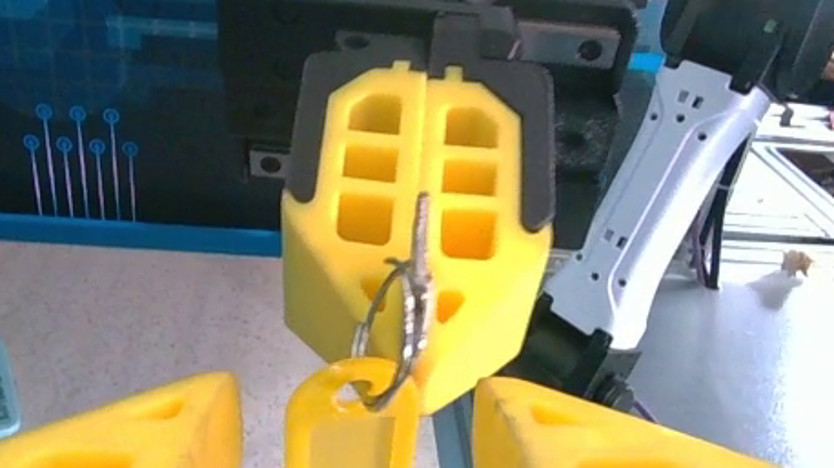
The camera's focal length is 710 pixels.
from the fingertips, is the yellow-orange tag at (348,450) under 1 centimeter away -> No.
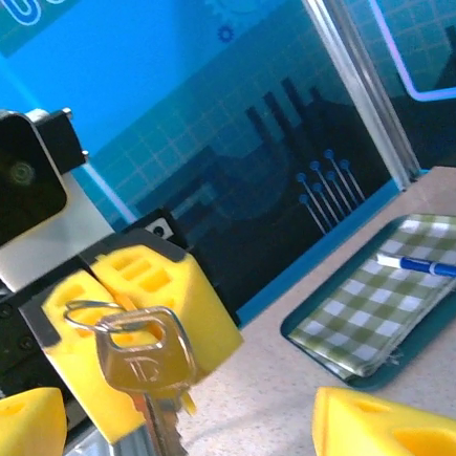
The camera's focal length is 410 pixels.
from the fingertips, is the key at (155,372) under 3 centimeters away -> Yes.
